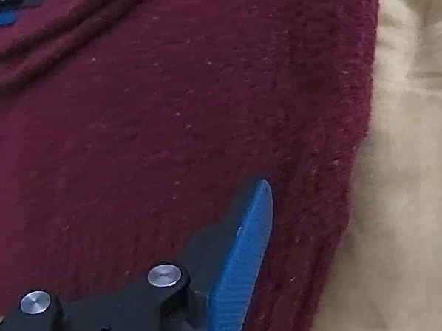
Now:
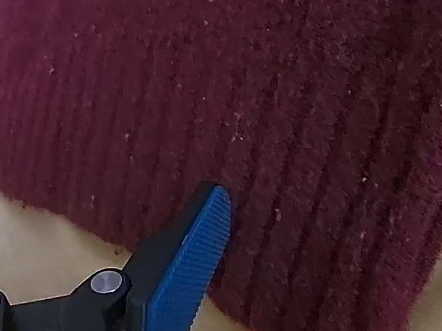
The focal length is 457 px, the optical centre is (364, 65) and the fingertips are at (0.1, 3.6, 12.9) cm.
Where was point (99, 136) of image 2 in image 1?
[107, 276]
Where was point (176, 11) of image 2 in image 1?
[153, 192]
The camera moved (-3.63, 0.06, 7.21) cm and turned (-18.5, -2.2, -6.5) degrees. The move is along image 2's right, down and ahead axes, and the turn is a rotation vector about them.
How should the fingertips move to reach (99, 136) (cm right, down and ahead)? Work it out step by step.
Match in image 1: (107, 276)
Lens distortion: too large to triangulate
Estimated depth ≈ 14.5 cm
Right of the camera ≈ -9.7 cm
Down from the camera ≈ 2.6 cm
From the fingertips = (right, down, depth) - fingertips = (-9.7, 2.6, 14.5) - (0.1, 3.6, 12.9) = (-9.8, -1.0, 1.6) cm
If I closed now, would that point be between the fingertips? no
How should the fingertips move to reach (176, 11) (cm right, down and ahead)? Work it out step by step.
Match in image 1: (153, 192)
Lens distortion: too large to triangulate
Estimated depth ≈ 14.1 cm
Right of the camera ≈ -6.2 cm
Down from the camera ≈ -1.8 cm
From the fingertips = (right, down, depth) - fingertips = (-6.2, -1.8, 14.1) - (0.1, 3.6, 12.9) = (-6.3, -5.4, 1.2) cm
If I closed now, would that point be between the fingertips? no
